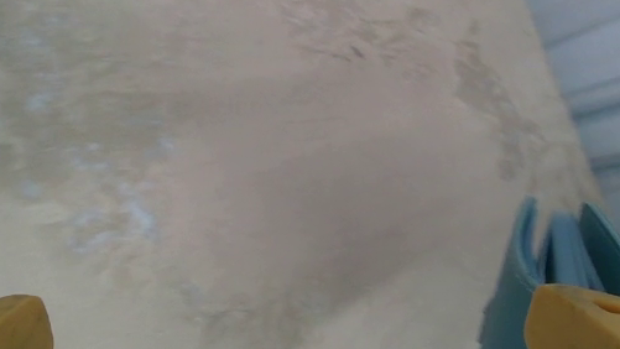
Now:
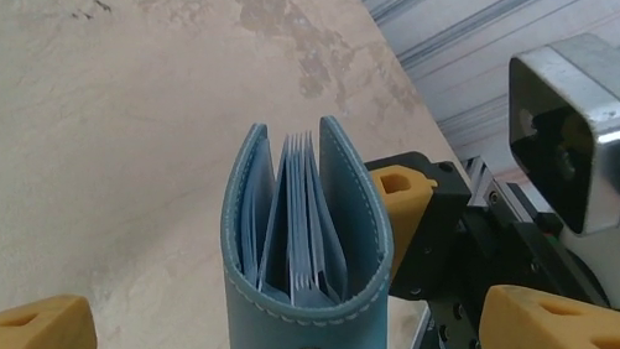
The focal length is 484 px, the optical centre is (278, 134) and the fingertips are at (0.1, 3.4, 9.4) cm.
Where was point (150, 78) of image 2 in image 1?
[381, 123]
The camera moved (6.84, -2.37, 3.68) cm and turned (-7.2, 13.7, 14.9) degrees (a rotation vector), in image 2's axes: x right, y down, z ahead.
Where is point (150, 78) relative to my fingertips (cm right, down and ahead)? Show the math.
Same point in image 1: (381, 123)
Lens distortion: small
Without the rotation = (381, 123) rotated by (7.2, -13.7, -14.9) degrees = (251, 52)
Disparity in x = 251 - 150 = 101 px
Pixels from centre = 251 - 278 = -27 px
Depth = (focal length * move right - pixels from centre * move ahead) / disparity = (484 * 6.84 - (-27) * 3.68) / 101 = (3310.56 - (-99.36)) / 101 = 3409.92 / 101 = 33.8 cm
Right of the camera = (x - centre x) * depth / focal length = (150 - 278) * 33.8 / 484 = -8.9 cm
Down from the camera = (y - centre y) * depth / focal length = (78 - 134) * 33.8 / 484 = -3.9 cm
Offset = (right, down, depth) - fingertips = (-8.9, -3.9, 33.8) - (0.1, 3.4, 9.4) = (-9.0, -7.3, 24.4) cm
Is that point where the fingertips would close? no
